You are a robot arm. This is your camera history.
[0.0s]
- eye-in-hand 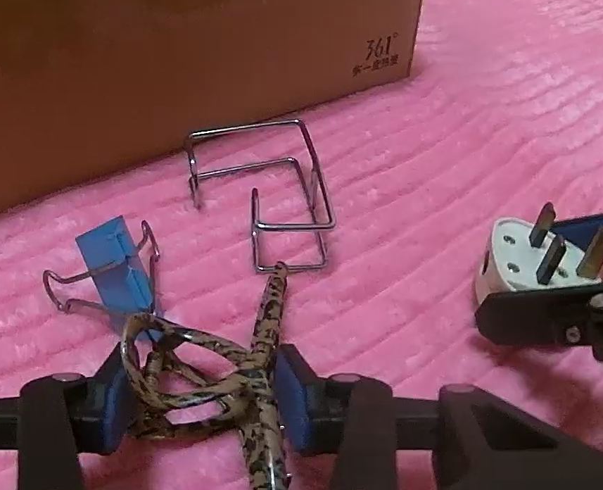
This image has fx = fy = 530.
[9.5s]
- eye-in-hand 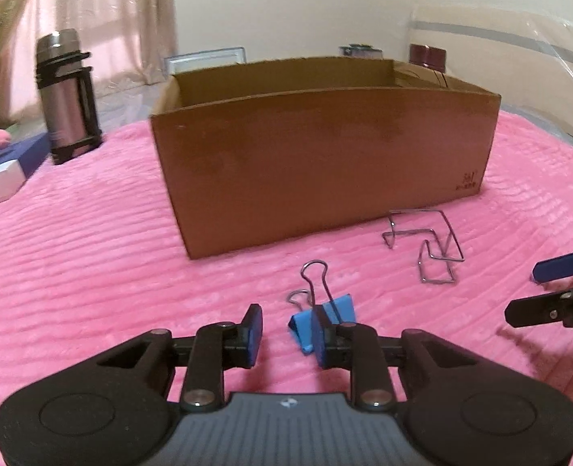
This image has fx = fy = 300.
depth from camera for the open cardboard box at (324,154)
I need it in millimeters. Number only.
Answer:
222
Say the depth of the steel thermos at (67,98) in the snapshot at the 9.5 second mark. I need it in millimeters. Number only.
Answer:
448
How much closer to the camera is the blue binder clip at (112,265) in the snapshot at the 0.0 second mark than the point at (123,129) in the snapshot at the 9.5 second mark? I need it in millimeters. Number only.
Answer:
426
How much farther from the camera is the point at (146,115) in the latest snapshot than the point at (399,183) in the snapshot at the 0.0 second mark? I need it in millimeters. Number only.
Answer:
483
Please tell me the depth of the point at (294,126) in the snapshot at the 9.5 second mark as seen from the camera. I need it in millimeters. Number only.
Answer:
202
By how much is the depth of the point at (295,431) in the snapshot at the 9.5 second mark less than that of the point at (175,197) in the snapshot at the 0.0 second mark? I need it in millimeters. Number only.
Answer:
180
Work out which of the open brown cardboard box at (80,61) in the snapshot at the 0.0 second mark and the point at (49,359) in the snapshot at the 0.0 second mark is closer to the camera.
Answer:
point at (49,359) in the snapshot at the 0.0 second mark
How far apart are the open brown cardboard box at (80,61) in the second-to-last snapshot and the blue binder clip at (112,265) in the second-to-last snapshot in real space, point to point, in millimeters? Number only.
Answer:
91
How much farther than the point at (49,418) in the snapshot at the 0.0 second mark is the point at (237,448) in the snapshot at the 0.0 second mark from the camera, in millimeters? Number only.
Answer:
68
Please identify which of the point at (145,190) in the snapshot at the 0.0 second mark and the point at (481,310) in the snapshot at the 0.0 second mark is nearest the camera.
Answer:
point at (481,310) in the snapshot at the 0.0 second mark
